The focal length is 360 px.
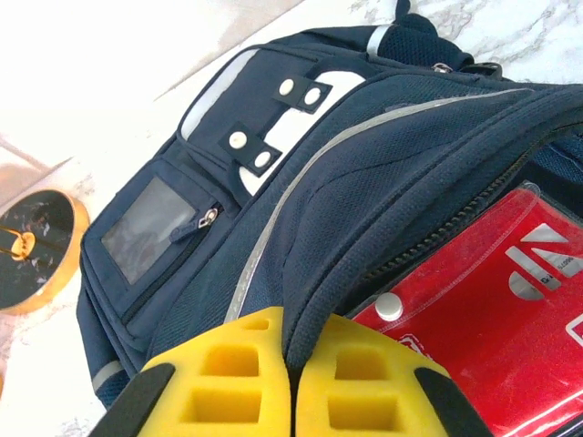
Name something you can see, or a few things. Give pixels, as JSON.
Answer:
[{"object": "student bag", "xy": [363, 172]}]

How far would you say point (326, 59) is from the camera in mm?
283

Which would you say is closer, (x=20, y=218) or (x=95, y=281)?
(x=95, y=281)

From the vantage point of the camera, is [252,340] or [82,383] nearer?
[252,340]

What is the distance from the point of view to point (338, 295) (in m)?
0.07

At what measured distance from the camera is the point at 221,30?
45.4cm

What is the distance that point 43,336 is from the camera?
38.3cm

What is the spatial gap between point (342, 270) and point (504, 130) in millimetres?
45

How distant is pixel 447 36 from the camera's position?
37.5cm

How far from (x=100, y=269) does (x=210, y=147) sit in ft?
0.46

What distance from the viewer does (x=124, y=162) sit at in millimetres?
454

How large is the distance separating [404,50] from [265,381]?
300mm

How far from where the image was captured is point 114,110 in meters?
0.47

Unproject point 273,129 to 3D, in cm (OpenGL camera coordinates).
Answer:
(-1.3, 6.6, -27.1)

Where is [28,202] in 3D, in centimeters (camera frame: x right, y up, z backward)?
(-33.8, 1.8, -45.5)

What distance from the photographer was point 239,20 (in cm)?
45.4

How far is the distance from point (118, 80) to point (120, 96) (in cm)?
2.3

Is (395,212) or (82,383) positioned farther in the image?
(82,383)
